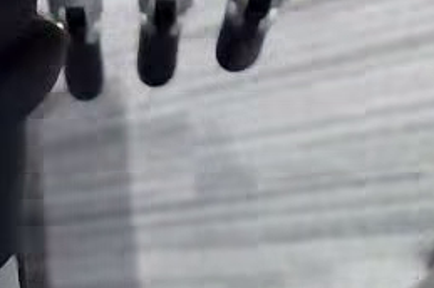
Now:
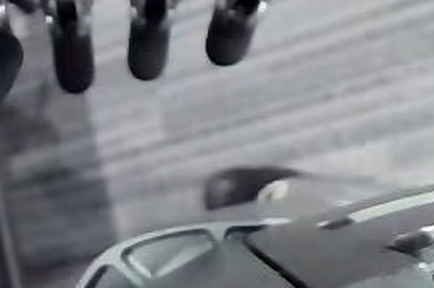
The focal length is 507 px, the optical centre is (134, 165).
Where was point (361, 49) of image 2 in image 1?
[398, 139]
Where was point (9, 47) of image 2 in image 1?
on the gripper
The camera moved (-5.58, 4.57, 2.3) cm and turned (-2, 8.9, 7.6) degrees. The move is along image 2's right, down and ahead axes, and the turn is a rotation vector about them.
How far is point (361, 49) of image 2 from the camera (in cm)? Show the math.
Match in image 1: (398, 139)
Lens distortion: small
Corrected for the turn = (398, 139) rotated by (2, -8.9, -7.6) degrees = (299, 96)
Parallax in x = 299 - 361 = -62 px
Pixels from centre = 299 - 134 = 165 px
Depth = (focal length * move right - pixels from centre * move ahead) / parallax = (507 * (-5.58) - 165 * 2.3) / (-62) = (-2829.06 - 379.5) / (-62) = -3208.56 / (-62) = 51.8 cm
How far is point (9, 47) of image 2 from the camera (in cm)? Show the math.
Match in image 1: it moves with the camera, so can't triangulate
Depth ≈ 6.5 cm
